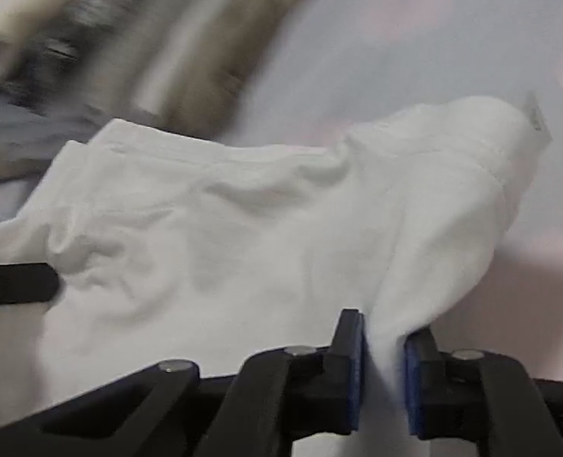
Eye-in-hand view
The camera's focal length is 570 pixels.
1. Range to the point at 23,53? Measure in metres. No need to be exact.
0.36
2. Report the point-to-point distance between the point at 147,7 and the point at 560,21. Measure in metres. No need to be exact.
0.29
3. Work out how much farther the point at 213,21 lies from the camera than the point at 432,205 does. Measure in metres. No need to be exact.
0.28
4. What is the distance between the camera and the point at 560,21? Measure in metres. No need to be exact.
0.30
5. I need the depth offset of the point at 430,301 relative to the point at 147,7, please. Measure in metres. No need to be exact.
-0.27
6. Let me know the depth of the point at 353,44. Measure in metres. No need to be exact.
0.40
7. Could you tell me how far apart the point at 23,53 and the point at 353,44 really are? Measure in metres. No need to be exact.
0.24
